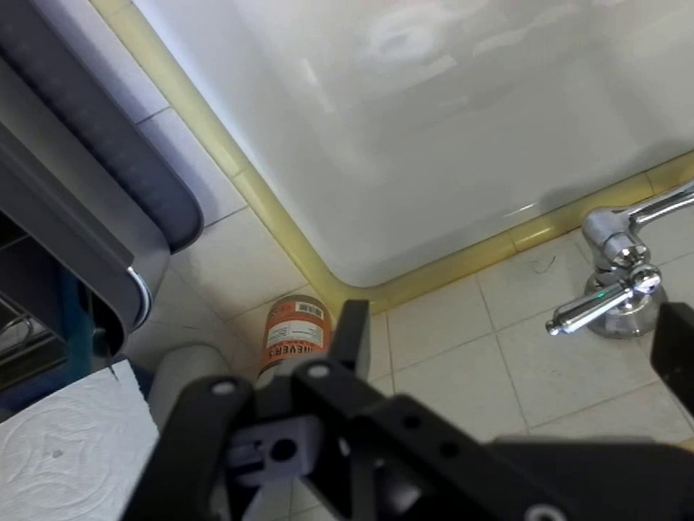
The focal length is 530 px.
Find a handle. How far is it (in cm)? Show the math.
Position in the image: (590, 306)
Opposite edges: (546, 328), (659, 271)
Apparent size = sqrt((659 - 546)^2 + (328 - 271)^2) = 127 px
Real size ≈ 8.3 cm
Depth = focal length * real size / apparent size = 530 * 8.3 / 127 = 34.6 cm
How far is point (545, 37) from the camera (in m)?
0.47
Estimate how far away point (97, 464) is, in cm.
27.3
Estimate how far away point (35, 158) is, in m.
0.35
